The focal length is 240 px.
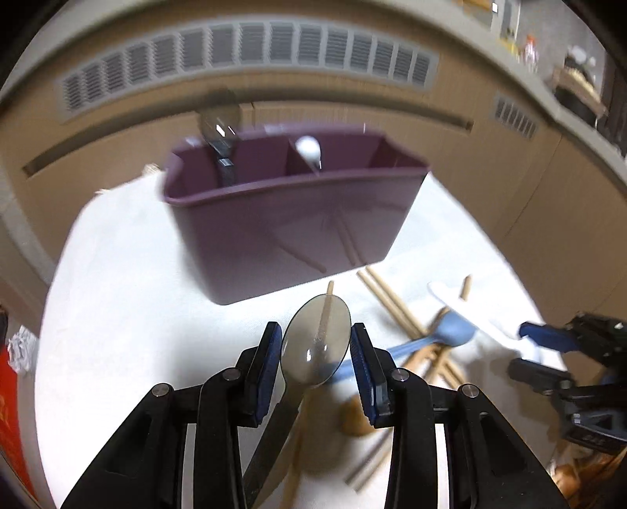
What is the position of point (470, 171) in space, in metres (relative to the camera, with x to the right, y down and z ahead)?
(0.379, -0.225, 0.464)

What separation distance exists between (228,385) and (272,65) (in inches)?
13.20

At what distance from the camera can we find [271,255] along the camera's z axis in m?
0.163

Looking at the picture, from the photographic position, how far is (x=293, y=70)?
0.790ft

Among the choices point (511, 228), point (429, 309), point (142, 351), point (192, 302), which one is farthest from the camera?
point (511, 228)

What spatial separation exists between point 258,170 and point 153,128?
21.5 centimetres

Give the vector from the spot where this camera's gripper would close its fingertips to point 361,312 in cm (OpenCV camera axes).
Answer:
(3.9, 0.5, 6.2)

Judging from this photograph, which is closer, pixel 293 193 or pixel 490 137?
pixel 293 193

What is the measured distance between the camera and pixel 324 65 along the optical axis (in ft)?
0.795

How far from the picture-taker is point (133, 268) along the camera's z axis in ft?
0.619

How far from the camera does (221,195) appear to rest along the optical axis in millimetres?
111

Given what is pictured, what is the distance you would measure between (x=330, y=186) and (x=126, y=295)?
0.198m

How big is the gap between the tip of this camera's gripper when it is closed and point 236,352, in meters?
0.069

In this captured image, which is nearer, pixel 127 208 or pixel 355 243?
pixel 355 243

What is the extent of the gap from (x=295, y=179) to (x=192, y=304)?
0.130 meters

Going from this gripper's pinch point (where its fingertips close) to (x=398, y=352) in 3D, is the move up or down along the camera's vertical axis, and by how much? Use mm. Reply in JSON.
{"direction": "down", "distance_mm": 31}

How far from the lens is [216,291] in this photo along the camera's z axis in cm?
17.0

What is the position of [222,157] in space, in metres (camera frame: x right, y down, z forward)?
(-0.069, -0.081, 0.160)

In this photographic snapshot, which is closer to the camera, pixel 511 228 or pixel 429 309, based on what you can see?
pixel 429 309

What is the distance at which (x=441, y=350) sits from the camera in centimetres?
16.5

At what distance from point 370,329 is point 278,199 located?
0.400 feet

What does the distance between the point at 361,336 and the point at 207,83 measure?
327mm

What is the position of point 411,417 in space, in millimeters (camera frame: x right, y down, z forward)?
(29, 46, 57)

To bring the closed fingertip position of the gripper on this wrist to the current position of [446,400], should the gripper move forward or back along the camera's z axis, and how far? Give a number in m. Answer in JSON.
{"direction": "back", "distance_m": 0.063}

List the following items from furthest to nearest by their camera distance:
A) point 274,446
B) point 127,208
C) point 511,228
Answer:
point 511,228 → point 127,208 → point 274,446

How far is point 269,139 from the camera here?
0.556 ft

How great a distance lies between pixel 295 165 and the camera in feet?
0.588
